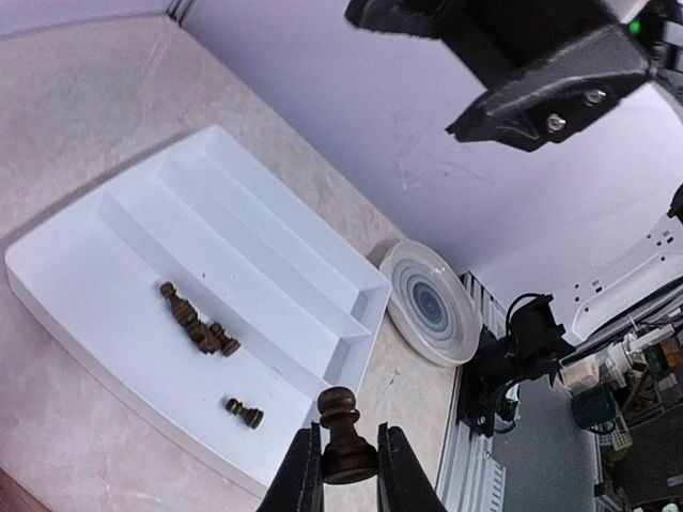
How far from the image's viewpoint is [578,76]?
0.09 metres

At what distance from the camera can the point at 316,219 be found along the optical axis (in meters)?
0.40

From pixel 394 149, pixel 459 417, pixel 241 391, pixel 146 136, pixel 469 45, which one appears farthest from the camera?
pixel 394 149

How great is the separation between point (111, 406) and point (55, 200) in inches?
6.77

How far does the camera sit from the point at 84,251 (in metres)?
0.24

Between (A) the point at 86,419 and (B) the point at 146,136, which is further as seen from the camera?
(B) the point at 146,136

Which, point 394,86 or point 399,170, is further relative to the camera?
point 399,170

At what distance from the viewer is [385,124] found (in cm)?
58.7

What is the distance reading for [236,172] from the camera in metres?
0.39

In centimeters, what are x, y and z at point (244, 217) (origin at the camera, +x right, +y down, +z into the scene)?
(-10.0, -4.0, 37.9)

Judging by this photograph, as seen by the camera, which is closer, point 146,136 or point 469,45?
point 469,45

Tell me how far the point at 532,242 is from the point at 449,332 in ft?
0.85

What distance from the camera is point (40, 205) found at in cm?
23.3

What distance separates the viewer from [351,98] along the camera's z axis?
58.0 centimetres

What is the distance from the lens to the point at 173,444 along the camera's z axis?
0.22 meters

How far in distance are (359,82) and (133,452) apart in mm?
570

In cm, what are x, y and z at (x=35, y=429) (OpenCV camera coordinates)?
(-18.6, 10.5, 15.9)

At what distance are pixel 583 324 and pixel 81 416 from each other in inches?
18.09

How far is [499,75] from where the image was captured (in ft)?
0.43

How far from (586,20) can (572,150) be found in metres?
0.51

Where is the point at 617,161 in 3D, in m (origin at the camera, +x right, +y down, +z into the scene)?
(0.452, -0.155, 0.492)

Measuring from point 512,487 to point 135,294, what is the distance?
1.656ft

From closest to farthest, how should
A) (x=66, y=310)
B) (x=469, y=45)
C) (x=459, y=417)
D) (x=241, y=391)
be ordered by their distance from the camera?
(x=469, y=45)
(x=66, y=310)
(x=241, y=391)
(x=459, y=417)
